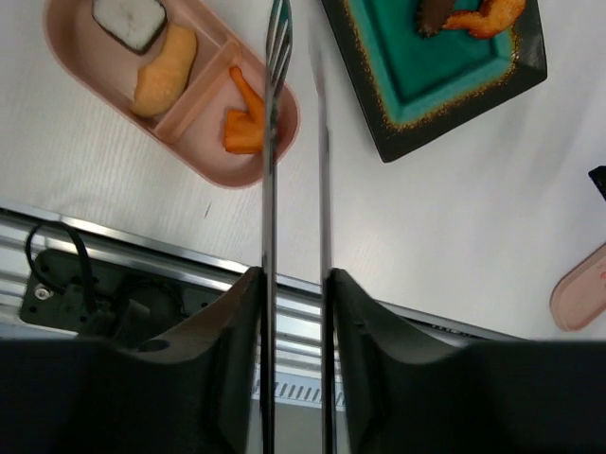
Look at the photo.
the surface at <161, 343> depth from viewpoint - 7.4 cm
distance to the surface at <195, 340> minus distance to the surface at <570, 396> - 4.6 cm
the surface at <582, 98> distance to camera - 43.8 cm
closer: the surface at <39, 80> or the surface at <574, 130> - The surface at <39, 80>
